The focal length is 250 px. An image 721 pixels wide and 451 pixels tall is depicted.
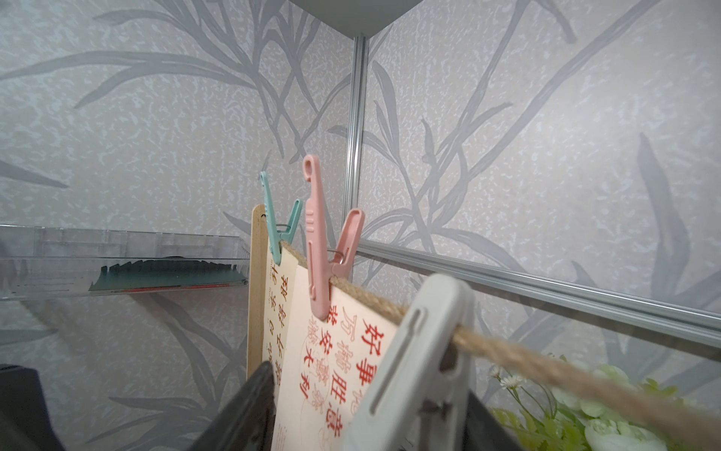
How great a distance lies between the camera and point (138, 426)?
1.635 feet

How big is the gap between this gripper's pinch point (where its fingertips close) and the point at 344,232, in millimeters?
71

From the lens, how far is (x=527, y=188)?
421 mm

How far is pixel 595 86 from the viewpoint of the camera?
1.180 ft

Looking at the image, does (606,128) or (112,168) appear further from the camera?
(112,168)

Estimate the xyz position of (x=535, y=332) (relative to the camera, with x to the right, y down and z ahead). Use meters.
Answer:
(0.296, 0.159, 0.407)

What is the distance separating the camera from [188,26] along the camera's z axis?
492 mm

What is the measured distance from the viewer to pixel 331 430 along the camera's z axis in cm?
12.3

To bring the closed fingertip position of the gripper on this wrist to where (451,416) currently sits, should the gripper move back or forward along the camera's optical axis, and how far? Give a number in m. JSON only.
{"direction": "back", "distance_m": 0.030}

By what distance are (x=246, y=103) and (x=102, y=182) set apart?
0.994ft

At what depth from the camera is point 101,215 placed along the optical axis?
0.442 meters

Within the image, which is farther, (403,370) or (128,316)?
(128,316)

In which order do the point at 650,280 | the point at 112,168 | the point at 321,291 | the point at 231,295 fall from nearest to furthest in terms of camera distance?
the point at 321,291 → the point at 650,280 → the point at 112,168 → the point at 231,295

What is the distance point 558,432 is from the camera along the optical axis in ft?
0.779

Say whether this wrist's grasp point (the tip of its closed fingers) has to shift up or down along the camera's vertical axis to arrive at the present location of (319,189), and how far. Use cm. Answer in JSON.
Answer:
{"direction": "up", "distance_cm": 6.8}

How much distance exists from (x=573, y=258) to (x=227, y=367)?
2.320 ft

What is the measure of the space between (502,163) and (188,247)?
626 millimetres

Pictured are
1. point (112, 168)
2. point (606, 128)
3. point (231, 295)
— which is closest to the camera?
point (606, 128)

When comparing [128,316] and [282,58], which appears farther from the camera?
[282,58]

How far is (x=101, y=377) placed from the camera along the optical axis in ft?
1.508

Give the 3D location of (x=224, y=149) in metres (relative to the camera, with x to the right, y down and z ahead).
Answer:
(-0.279, -0.157, 0.552)

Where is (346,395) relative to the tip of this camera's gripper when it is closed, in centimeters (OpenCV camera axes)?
(-0.3, 2.2, 2.2)

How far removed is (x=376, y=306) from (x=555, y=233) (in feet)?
1.375

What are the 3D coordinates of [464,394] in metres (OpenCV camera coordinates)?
(0.029, 0.041, 0.066)

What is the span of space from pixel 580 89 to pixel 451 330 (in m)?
0.488

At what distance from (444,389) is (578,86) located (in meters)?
0.497

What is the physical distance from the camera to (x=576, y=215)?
0.372 m
